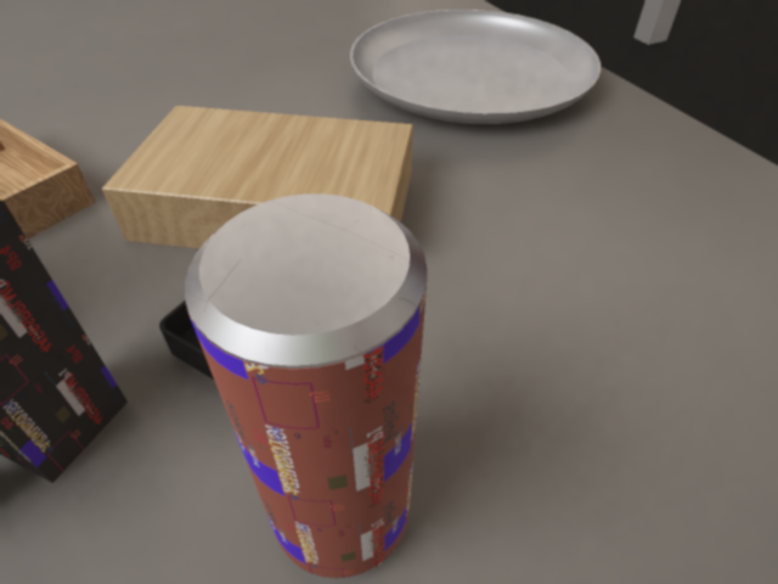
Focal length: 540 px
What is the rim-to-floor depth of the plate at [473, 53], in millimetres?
17
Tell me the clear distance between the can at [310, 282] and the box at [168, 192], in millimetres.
111
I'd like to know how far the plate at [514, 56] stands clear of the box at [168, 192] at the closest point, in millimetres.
54
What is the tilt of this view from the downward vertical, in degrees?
44
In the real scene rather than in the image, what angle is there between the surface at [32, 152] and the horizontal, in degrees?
90
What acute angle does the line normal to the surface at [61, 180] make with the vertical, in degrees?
89
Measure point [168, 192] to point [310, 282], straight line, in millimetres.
216
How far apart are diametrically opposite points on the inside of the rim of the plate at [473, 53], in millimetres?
206
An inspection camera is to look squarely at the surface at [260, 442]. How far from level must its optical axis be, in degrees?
0
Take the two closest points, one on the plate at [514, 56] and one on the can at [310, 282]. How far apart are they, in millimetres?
260
